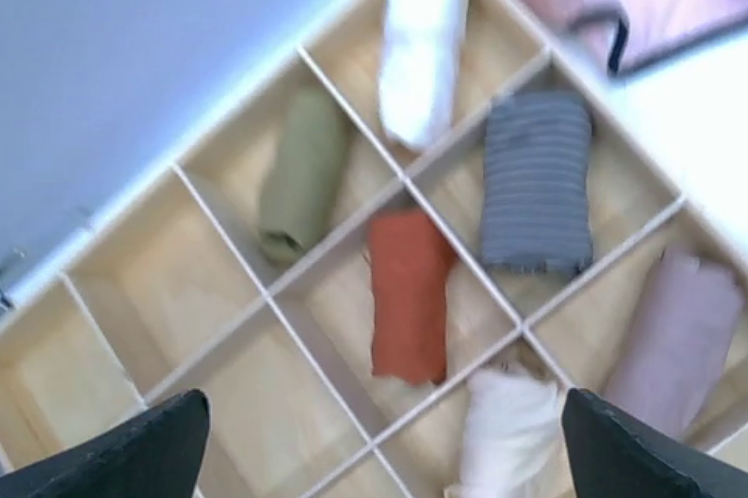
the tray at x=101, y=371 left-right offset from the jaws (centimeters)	left 22.5
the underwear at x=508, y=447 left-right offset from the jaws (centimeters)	right 5.5
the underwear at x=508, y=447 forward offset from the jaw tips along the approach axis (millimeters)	73
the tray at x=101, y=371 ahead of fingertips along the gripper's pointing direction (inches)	6.9
